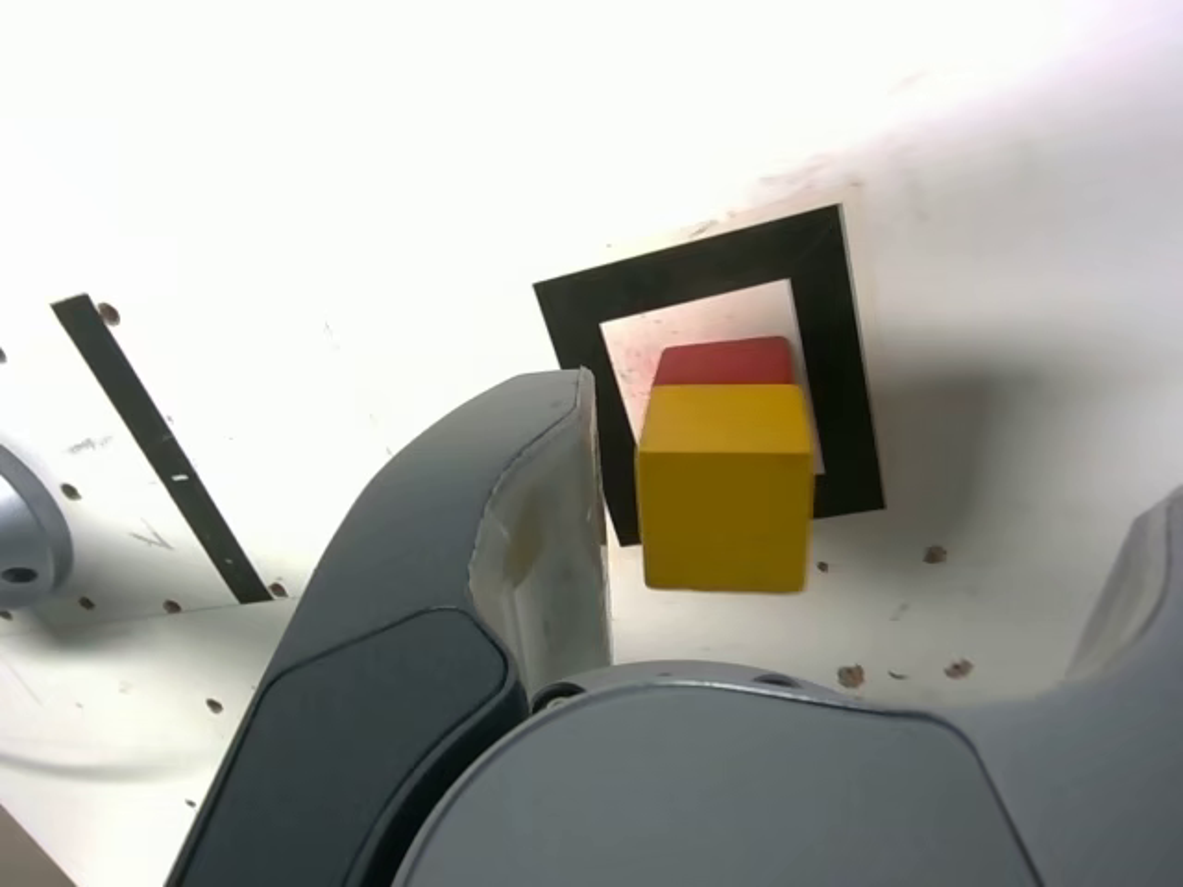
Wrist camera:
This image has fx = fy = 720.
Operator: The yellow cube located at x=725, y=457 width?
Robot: 40 mm, roughly.
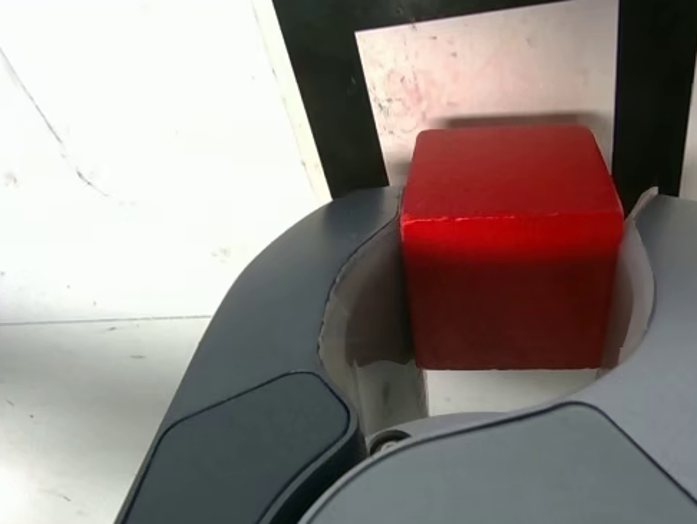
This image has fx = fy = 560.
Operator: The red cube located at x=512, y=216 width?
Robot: 38 mm, roughly.
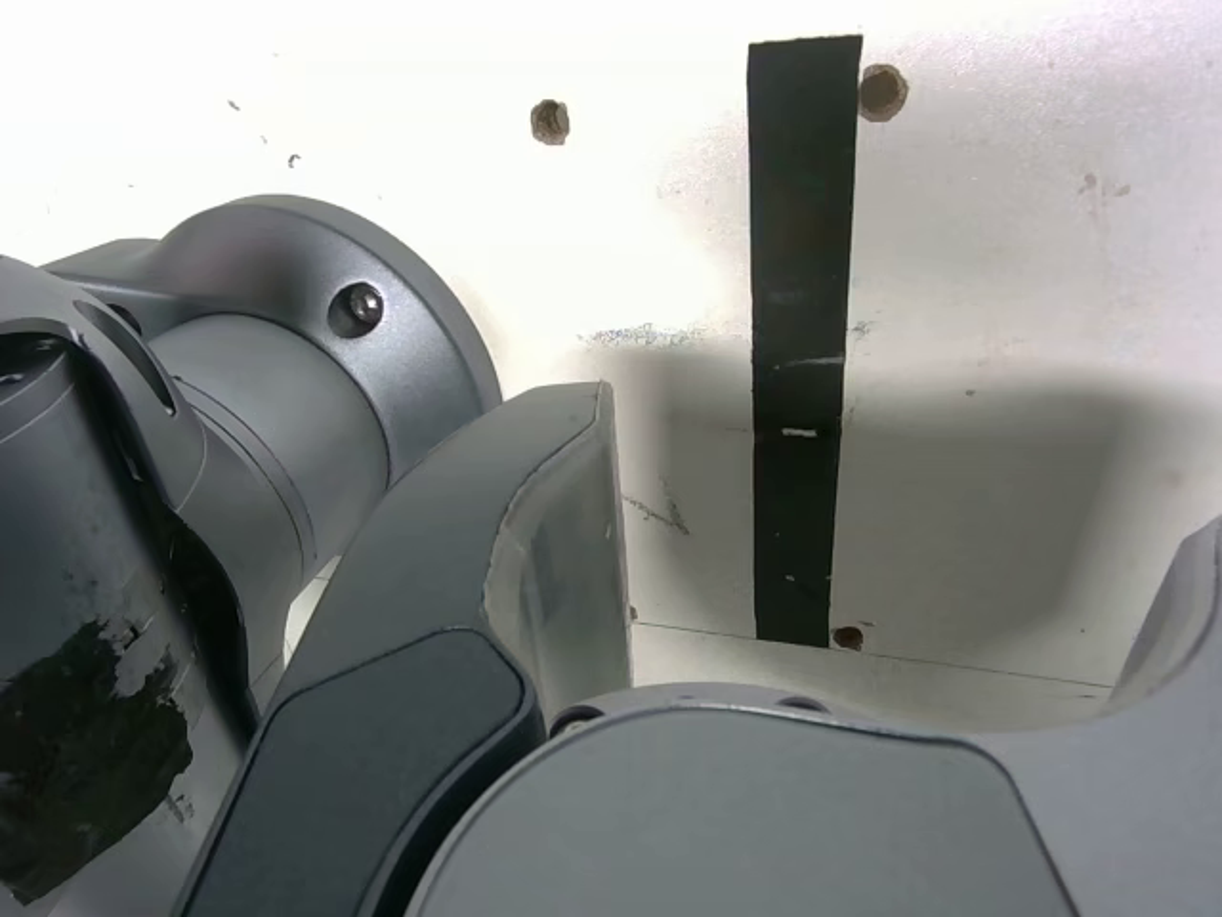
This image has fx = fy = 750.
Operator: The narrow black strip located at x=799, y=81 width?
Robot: 19 mm, roughly.
